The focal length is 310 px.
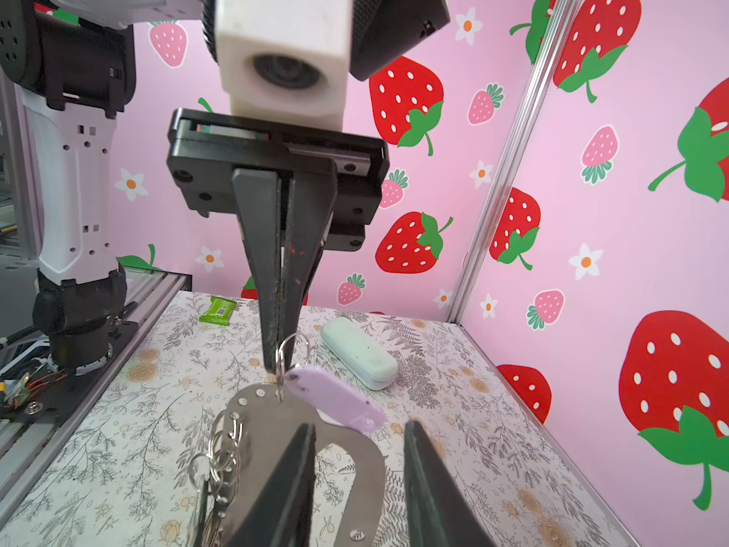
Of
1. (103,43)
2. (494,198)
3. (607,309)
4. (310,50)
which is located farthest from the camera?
(494,198)

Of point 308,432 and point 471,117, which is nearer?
point 308,432

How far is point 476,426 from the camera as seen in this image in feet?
1.761

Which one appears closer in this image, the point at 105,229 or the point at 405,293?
the point at 105,229

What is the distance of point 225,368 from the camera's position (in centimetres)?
51.1

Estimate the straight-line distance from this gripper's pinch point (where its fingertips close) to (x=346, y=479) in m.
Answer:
0.362

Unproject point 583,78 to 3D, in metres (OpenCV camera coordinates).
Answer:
(0.444, -0.370, 0.617)

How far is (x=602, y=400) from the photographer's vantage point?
51.4 cm

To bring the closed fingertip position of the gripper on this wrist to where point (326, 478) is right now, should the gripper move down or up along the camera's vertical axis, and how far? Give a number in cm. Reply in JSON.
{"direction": "down", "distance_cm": 19.5}

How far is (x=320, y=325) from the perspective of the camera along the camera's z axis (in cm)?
69.6

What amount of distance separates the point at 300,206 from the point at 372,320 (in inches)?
25.84

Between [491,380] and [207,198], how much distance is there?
0.668m

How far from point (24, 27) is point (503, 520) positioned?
0.693 m

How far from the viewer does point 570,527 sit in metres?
0.416

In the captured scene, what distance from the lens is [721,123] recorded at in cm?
41.6

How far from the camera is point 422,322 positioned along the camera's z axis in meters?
0.824

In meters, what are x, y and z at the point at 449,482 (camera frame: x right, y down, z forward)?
(0.019, 0.044, 0.071)

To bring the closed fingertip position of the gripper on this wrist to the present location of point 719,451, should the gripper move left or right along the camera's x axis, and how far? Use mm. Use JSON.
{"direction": "right", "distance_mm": 431}

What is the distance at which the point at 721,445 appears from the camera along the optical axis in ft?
1.250

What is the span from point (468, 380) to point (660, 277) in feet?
1.166

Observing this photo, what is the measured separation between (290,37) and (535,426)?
2.236 ft

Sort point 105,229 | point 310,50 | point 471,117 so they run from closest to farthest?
point 310,50
point 105,229
point 471,117

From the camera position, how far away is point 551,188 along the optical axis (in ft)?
2.167

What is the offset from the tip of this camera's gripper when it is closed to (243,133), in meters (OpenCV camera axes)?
(-0.052, -0.107, 0.039)

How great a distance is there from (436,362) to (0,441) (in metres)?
0.655

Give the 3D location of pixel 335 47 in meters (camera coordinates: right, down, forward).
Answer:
(-0.007, -0.051, 0.072)

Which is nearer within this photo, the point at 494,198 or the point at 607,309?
the point at 607,309
